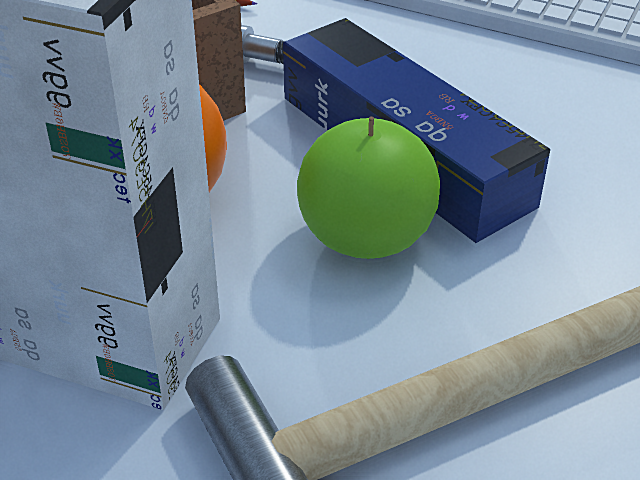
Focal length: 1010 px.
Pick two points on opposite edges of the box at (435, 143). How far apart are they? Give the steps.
Actual size ≈ 18.3 cm
Opposite edges: (283, 42), (533, 209)
Size in pixels = √((533 − 283)² + (209 − 42)²) = 301 px
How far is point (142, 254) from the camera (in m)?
0.394
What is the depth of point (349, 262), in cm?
53.0
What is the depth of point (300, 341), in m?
0.488
